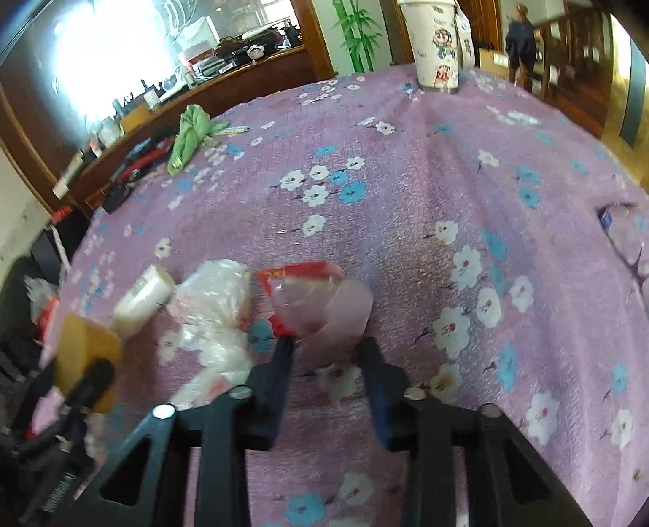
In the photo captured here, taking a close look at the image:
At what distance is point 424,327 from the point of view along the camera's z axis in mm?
127

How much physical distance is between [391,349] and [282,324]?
57 mm

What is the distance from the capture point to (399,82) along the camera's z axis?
1.188 feet

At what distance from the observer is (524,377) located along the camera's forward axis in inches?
3.62

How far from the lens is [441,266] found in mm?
145

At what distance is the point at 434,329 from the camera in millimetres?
125

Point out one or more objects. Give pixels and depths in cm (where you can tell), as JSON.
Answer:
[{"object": "small white bottle", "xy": [142, 300], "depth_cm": 16.5}, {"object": "crumpled clear plastic bag", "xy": [218, 319]}]

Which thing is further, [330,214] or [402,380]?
[330,214]

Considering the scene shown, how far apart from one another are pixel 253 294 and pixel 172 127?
487mm

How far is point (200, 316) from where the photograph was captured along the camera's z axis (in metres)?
0.118

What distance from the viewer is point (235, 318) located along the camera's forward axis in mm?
126

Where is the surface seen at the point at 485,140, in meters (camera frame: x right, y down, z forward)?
(0.161, -0.126, 0.202)

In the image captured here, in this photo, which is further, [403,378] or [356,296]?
[356,296]

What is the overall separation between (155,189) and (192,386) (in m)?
0.365

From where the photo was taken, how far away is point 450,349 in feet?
0.380

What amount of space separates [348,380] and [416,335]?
4.2 cm

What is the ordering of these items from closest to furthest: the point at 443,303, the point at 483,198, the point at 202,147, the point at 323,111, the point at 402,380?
the point at 402,380 → the point at 443,303 → the point at 483,198 → the point at 323,111 → the point at 202,147

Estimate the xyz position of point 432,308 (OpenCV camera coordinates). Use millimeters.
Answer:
(59, 24, 132)
